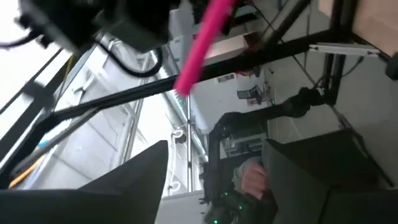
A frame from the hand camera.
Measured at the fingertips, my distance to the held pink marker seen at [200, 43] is 2.2 inches.
